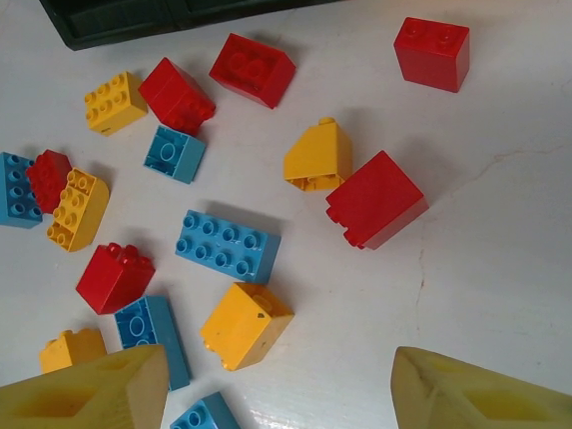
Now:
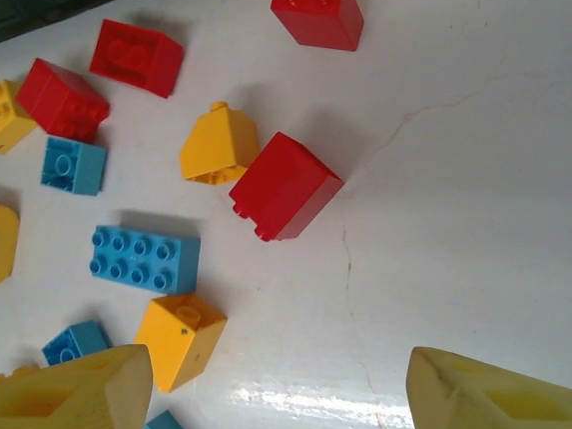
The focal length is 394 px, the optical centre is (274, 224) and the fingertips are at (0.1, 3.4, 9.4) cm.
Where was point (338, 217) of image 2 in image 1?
[418, 237]
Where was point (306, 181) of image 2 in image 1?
[401, 198]
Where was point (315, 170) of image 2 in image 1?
[411, 190]
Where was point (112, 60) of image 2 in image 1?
[231, 69]
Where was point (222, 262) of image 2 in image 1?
[297, 261]
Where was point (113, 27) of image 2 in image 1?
[238, 41]
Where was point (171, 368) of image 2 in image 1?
[240, 348]
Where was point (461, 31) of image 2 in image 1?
[561, 89]
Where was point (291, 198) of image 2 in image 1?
[385, 210]
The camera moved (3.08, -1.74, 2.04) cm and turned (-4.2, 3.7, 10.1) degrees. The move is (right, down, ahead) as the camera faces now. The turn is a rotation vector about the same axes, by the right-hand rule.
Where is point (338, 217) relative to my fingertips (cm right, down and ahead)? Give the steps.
Match in image 1: (418, 237)
Lens distortion: small
Corrected for the turn = (418, 237) rotated by (4.2, -3.7, -10.1) degrees = (388, 185)
Disparity in x = 388 − 338 = 50 px
Pixels from centre = 388 − 274 = 114 px
Depth = (focal length × move right − pixels from centre × move ahead) / disparity = (394 × 3.08 − 114 × 2.04) / 50 = (1213.52 − 232.56) / 50 = 980.96 / 50 = 19.6 cm
Right of the camera = (x − centre x) × depth / focal length = (338 − 274) × 19.6 / 394 = 3.2 cm
Down from the camera = (y − centre y) × depth / focal length = (217 − 224) × 19.6 / 394 = -0.3 cm
Offset = (right, down, depth) − fingertips = (3.2, -0.3, 19.6) − (0.1, 3.4, 9.4) = (3.1, -3.7, 10.2) cm
Would closing now pinch that exact spot? no
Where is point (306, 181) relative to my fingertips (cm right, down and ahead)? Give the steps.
Match in image 1: (401, 198)
Lens distortion: small
Corrected for the turn = (401, 198) rotated by (4.2, -3.7, -10.1) degrees = (366, 150)
Disparity in x = 366 − 306 = 60 px
Pixels from centre = 366 − 274 = 92 px
Depth = (focal length × move right − pixels from centre × move ahead) / disparity = (394 × 3.08 − 92 × 2.04) / 60 = (1213.52 − 187.68) / 60 = 1025.84 / 60 = 17.1 cm
Right of the camera = (x − centre x) × depth / focal length = (306 − 274) × 17.1 / 394 = 1.4 cm
Down from the camera = (y − centre y) × depth / focal length = (181 − 224) × 17.1 / 394 = -1.9 cm
Offset = (right, down, depth) − fingertips = (1.4, -1.9, 17.1) − (0.1, 3.4, 9.4) = (1.3, -5.3, 7.7) cm
Would closing now pinch that exact spot? no
